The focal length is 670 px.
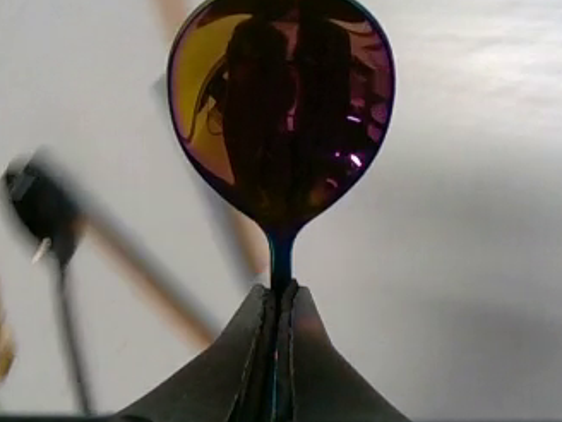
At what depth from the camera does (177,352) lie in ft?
1.10

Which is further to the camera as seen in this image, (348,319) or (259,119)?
(348,319)

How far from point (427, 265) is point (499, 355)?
47 millimetres

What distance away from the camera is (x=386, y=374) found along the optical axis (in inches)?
11.44

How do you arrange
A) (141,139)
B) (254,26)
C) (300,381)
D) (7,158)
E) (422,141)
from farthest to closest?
(7,158), (141,139), (422,141), (254,26), (300,381)

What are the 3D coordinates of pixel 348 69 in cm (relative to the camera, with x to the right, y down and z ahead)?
(1.3, -2.6, 12.4)

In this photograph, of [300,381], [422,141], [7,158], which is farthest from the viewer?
[7,158]

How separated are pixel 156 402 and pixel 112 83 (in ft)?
0.90

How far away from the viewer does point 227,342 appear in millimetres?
109

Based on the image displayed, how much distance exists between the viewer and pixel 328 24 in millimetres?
122

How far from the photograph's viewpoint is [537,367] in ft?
0.87

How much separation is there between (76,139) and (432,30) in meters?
0.19

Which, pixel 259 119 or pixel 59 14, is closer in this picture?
pixel 259 119

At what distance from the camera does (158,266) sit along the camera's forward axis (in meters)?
0.33

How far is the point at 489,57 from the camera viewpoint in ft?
0.86

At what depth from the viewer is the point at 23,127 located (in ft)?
1.19

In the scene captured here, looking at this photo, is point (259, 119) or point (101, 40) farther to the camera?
point (101, 40)

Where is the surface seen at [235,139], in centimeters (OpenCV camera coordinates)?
(-0.8, -1.3, 12.8)

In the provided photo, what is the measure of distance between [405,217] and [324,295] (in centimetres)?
5.1

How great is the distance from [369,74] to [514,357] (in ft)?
0.60

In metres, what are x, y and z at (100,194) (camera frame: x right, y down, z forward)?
(-0.091, -0.008, 0.345)

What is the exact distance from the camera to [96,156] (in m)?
0.34
